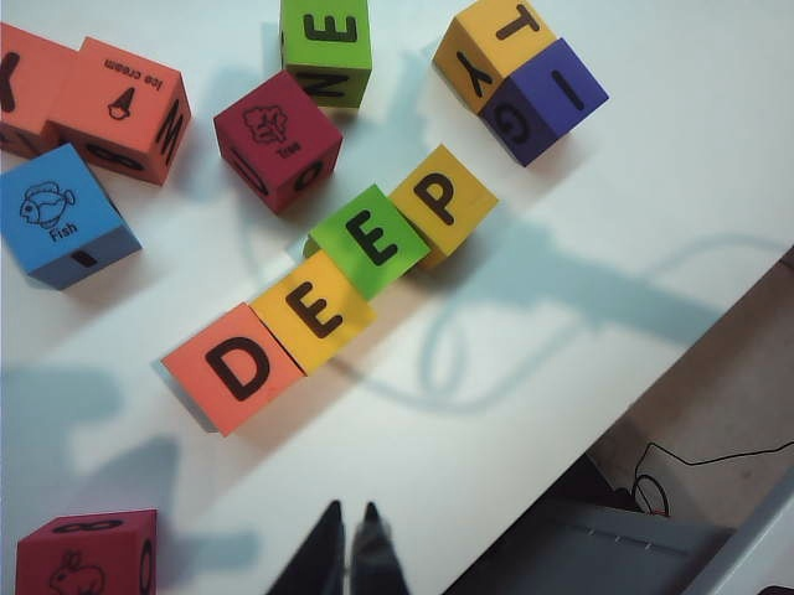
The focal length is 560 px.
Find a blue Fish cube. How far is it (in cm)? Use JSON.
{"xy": [65, 229], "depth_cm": 28.0}
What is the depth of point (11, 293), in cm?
31.6
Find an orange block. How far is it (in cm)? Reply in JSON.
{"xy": [232, 368], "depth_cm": 29.0}
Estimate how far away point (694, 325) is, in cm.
42.3
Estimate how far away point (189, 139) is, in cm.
35.2
